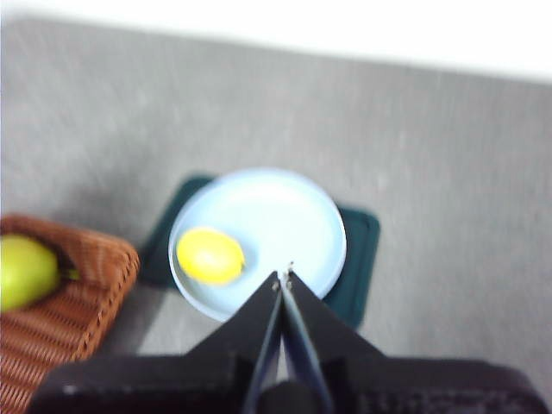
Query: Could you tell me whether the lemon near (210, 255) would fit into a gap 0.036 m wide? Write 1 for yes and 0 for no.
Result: 0
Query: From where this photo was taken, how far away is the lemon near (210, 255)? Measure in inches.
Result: From the lens, the lemon near (210, 255) is about 15.5 in away.
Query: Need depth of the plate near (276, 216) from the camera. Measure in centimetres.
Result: Measured from the camera, the plate near (276, 216) is 47.6 cm away.
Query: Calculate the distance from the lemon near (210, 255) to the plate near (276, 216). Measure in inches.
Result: The lemon near (210, 255) and the plate near (276, 216) sit about 4.4 in from each other.
